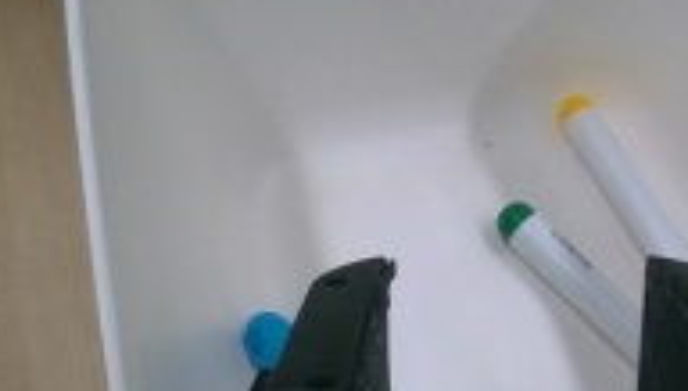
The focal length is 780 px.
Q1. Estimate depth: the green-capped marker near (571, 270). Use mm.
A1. Looks like 263 millimetres.

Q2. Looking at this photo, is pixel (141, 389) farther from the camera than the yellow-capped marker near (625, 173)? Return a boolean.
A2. false

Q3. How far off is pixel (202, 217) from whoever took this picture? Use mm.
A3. About 245 millimetres from the camera.

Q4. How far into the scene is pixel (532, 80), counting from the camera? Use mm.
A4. The depth is 291 millimetres.

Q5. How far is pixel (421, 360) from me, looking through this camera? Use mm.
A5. Around 256 millimetres.

